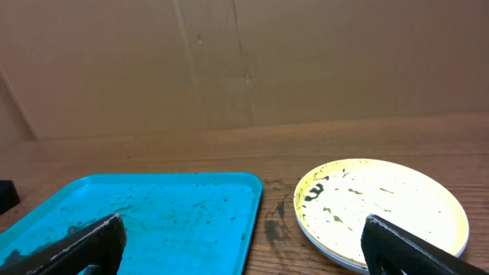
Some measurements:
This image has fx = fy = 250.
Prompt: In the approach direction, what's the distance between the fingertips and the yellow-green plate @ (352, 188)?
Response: 22.1 cm in the pointing direction.

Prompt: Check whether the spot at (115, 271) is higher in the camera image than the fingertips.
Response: No.

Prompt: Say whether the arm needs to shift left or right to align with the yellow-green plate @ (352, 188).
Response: My answer: right.

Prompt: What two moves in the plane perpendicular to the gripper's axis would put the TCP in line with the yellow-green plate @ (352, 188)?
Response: Go 15.7 cm right and 14.4 cm down.

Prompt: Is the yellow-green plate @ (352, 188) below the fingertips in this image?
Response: No.

